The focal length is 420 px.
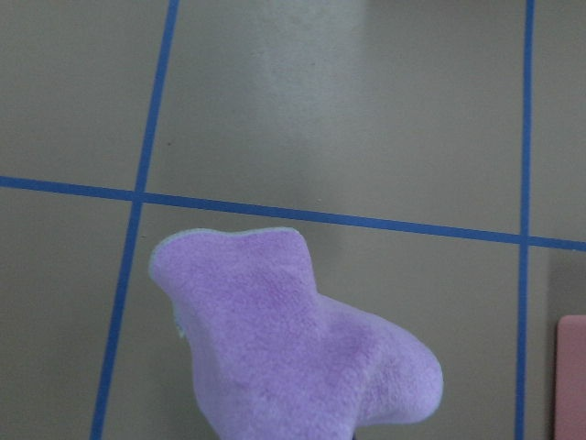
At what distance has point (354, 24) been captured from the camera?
1.526 feet

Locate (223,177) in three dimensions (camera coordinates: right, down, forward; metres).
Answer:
(-0.071, -0.042, 0.426)

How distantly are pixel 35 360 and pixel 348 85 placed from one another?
1.332 ft

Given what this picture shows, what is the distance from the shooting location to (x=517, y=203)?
0.455 meters

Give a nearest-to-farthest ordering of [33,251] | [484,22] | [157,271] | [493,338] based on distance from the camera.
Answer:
[157,271]
[33,251]
[493,338]
[484,22]

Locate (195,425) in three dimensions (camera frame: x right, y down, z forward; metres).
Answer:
(-0.091, 0.191, 0.390)

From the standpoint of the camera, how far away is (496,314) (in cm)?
43.5

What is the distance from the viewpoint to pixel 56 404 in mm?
380

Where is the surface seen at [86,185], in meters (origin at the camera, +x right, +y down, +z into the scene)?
(-0.202, -0.032, 0.412)

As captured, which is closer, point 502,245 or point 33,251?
point 33,251

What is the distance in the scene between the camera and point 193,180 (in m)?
0.423

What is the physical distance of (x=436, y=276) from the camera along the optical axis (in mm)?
434

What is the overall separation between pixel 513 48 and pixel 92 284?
1.691 feet

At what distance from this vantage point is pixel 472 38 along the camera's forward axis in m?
0.478

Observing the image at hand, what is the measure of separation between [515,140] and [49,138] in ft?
1.591

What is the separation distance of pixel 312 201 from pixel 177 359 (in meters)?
0.201

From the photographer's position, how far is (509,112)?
0.469 metres

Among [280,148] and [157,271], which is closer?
[157,271]

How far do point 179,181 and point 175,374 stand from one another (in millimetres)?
184

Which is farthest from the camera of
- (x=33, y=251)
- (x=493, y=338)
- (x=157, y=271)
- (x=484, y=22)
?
(x=484, y=22)

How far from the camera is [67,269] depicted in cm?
39.9

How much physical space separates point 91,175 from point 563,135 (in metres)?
0.506
